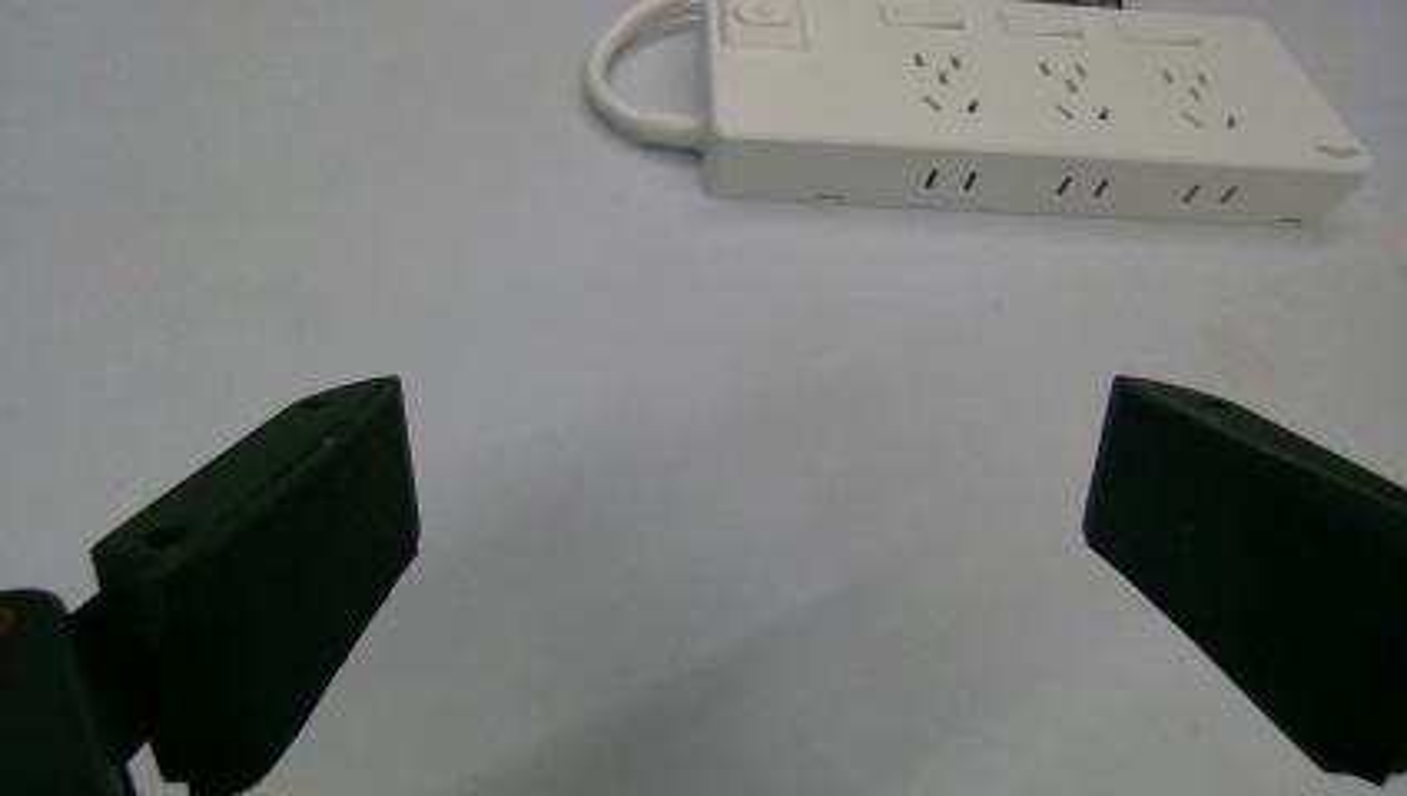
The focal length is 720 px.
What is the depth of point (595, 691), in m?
0.152
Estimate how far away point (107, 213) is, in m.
0.208
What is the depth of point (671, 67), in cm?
26.5
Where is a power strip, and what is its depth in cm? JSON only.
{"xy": [1013, 114], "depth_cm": 22.6}
